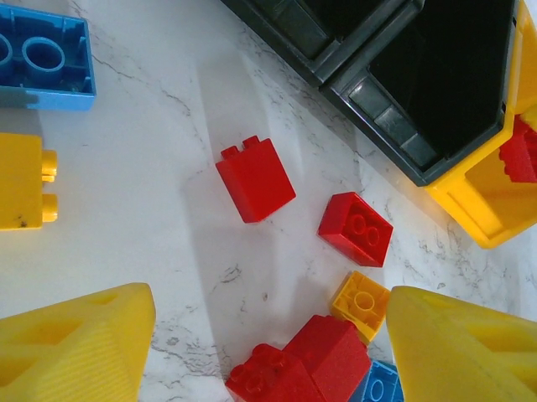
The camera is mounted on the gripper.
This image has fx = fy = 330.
The position of the overturned blue brick seen at [42, 54], relative to the small yellow brick seen at [362, 302] in the camera's left/right, up/down and forward/back directions, is 150 mm to the left, 124 mm up and 90 mm back.
For the square red brick seen at [354, 229] to be centred across the width of the image, it must move to the left.
To place the overturned blue brick seen at [42, 54] at the two-stud red brick seen at [253, 177], the robot would have to move it horizontally to the right in the image.
Toward the small yellow brick seen at [362, 302], the square red brick seen at [354, 229] must move in the image in this vertical direction: down.
the on-screen vertical direction for getting the larger yellow brick seen at [21, 179] to the small yellow brick seen at [362, 302] is down
Relative to the larger yellow brick seen at [21, 179], the square red brick seen at [354, 229] in camera depth is farther.
To reach the larger yellow brick seen at [21, 179], the small yellow brick seen at [362, 302] would have to move horizontally in the image, toward the left.
the on-screen vertical direction for getting the two-stud red brick seen at [253, 177] to the overturned blue brick seen at [42, 54] is up
